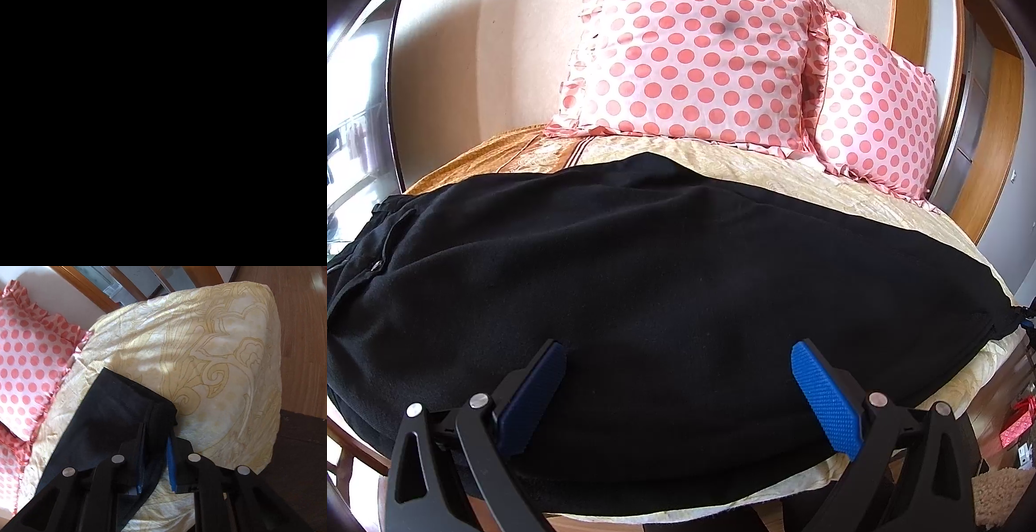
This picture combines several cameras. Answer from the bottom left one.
Estimate depth: the pants at (x=114, y=416). Measure in inches.
Answer: 6.6 in
The surface at (x=231, y=501) and the pants at (x=114, y=416): distance (inches)?
Answer: 5.5 in
Depth order question: does the surface at (x=231, y=501) come after the surface at (x=20, y=392) going away from the camera? Reply YES or NO.
Answer: NO
The surface at (x=52, y=320) vs the surface at (x=228, y=423): is the first one farther from the camera? Reply YES or NO.
Answer: YES
6.9 in: is the surface at (x=36, y=348) farther than that from the camera? Reply YES or NO.
Answer: YES
i need the depth for the surface at (x=230, y=321)
Measure in inches.
Answer: 5.5 in
